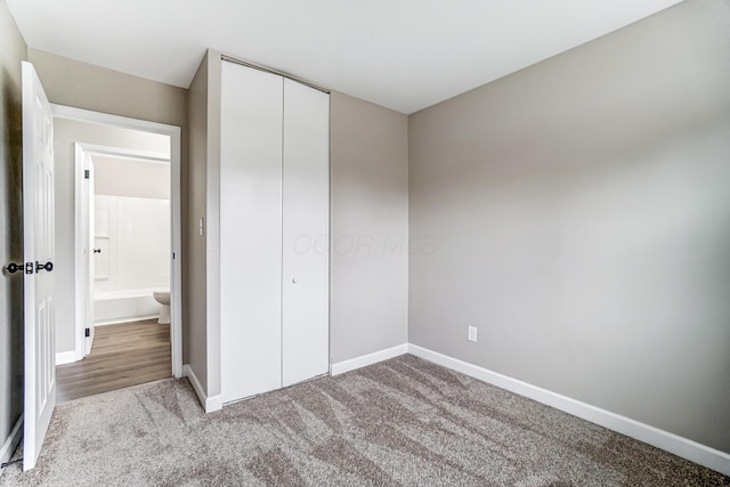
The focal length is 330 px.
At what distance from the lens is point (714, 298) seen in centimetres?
170

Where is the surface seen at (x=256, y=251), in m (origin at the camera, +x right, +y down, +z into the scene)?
(-0.80, 0.06, 2.45)

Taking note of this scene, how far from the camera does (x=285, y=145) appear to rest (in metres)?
2.59

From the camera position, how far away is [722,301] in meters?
1.68

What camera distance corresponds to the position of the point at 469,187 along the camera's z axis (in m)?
2.85

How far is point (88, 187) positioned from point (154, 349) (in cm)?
180

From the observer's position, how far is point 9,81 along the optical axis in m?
1.85

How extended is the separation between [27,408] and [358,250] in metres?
2.27

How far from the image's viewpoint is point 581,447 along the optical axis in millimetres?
1874

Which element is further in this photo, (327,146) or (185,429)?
(327,146)

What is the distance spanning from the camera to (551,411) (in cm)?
226

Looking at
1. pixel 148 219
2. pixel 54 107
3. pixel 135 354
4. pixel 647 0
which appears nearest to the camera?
pixel 647 0

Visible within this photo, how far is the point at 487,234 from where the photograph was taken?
271cm

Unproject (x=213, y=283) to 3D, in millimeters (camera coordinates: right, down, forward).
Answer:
(-1028, 272, 2268)

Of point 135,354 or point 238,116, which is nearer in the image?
point 238,116

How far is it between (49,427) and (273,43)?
2.78 metres

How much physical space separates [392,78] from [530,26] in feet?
3.34

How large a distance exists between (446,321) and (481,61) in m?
2.12

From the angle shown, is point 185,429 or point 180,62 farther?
point 180,62

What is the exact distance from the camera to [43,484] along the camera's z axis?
157cm

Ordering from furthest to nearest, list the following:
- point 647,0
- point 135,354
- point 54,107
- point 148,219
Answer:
point 148,219 > point 135,354 > point 54,107 > point 647,0

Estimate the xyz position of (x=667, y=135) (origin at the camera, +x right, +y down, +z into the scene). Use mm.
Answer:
(1670, -598, 1838)

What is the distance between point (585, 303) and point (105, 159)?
242 inches
